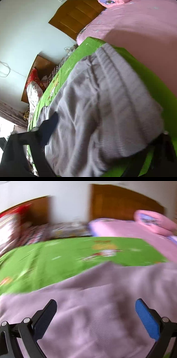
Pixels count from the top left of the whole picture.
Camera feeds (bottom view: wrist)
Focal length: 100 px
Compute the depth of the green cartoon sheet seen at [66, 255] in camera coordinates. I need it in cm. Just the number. 32.1
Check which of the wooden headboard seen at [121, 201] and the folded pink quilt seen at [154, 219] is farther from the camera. wooden headboard
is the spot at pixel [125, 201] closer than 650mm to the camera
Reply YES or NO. NO
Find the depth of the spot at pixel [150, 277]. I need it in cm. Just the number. 23.1
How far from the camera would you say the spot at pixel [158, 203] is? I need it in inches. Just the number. 53.4
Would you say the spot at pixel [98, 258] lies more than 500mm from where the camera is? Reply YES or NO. NO
